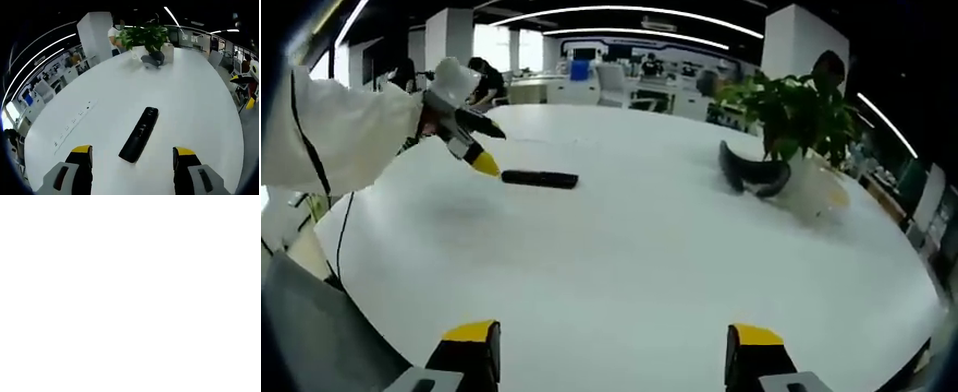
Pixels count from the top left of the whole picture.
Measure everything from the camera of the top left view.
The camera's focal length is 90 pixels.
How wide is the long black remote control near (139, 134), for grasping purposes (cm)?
About 4.2 cm.

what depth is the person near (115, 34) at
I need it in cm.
Maybe 102.1 cm.

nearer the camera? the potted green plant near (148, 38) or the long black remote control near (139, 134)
The long black remote control.

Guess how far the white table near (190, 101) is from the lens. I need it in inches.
About 9.6 in.

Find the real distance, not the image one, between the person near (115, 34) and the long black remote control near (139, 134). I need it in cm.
I'd say 147.4 cm.

